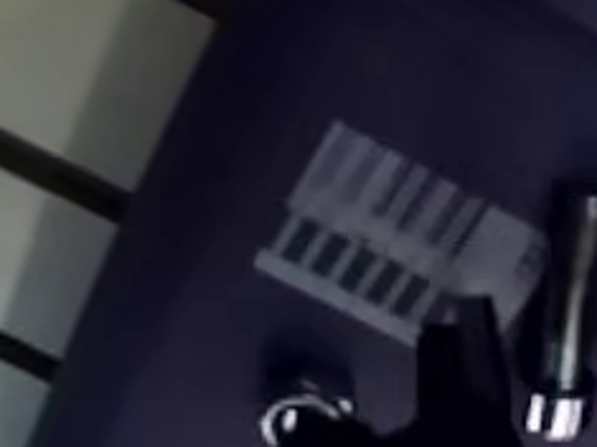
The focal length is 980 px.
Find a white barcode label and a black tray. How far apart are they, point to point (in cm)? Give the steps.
White barcode label: at (389, 234), depth ≈ 18.5 cm
Black tray: at (336, 82), depth ≈ 17.1 cm
Gap across the image ≈ 2.8 cm
Depth gap = 18.5 − 17.1 = 1.4 cm
Distance = √(gap across the image² + depth gap²) = √(2.8² + 1.4²) = 3.1 cm
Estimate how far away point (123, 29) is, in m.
0.17
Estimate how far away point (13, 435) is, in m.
0.23
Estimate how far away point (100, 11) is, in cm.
17.4
